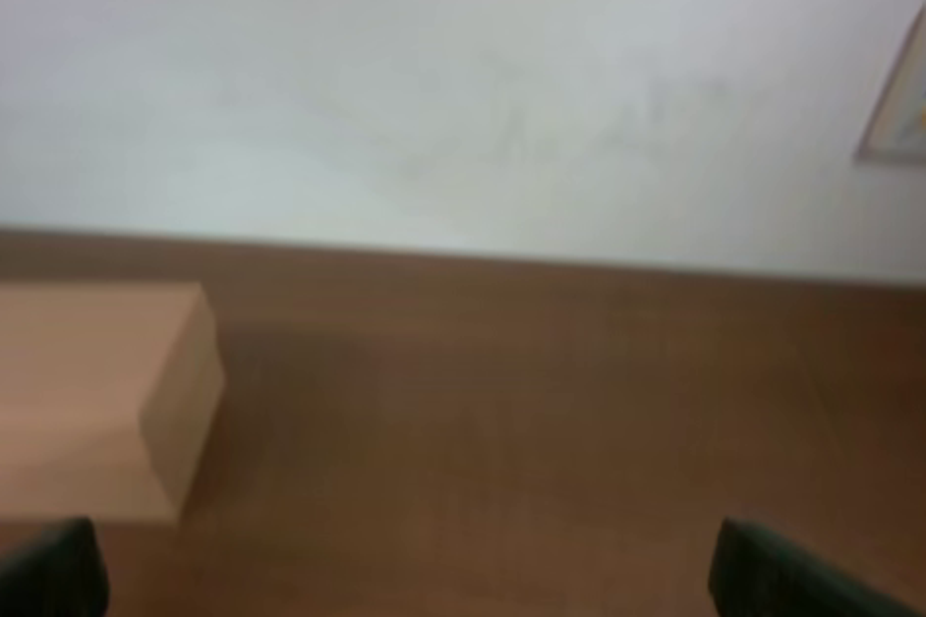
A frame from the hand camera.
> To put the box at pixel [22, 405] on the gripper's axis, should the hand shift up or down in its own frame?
Down.
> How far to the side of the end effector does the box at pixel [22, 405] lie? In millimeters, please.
Left: 228 millimeters.
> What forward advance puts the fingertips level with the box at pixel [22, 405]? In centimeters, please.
Roughly 23.9 centimeters.
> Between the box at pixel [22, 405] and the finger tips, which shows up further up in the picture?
The box at pixel [22, 405].
